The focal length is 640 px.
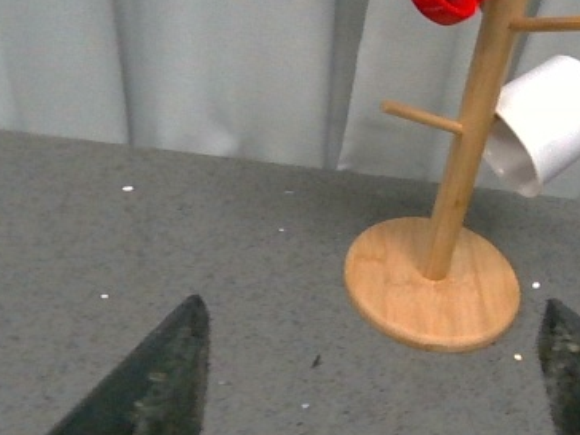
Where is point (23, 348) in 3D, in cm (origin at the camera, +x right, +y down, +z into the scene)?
(-16.8, 8.2, 40.7)

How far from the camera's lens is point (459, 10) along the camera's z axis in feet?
0.923

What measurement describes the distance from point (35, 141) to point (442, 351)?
408mm

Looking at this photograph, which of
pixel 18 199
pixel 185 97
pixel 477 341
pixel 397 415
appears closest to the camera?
pixel 397 415

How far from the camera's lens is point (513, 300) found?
0.456 metres

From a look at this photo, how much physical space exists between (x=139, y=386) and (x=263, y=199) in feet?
1.545

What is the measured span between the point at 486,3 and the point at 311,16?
0.614 ft

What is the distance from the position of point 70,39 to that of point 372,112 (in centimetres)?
26.3

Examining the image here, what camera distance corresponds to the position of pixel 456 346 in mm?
422

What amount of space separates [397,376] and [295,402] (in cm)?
6.9

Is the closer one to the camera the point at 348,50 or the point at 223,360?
the point at 223,360

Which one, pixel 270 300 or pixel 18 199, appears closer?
pixel 270 300

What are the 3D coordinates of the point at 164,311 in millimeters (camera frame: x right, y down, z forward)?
(-85, 64, 439)

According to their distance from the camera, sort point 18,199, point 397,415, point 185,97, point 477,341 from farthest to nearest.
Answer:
1. point 185,97
2. point 18,199
3. point 477,341
4. point 397,415

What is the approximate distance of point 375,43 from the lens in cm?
49.3

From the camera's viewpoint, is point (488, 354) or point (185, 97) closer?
point (488, 354)

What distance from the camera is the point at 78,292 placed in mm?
447

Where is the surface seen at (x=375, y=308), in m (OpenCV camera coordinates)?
(0.059, 0.062, 0.440)

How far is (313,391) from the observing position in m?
0.396

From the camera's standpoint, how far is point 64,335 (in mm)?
417

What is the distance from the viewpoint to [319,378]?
1.326 ft

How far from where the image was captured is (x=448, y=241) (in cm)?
44.3

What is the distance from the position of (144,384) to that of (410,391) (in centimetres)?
34.8
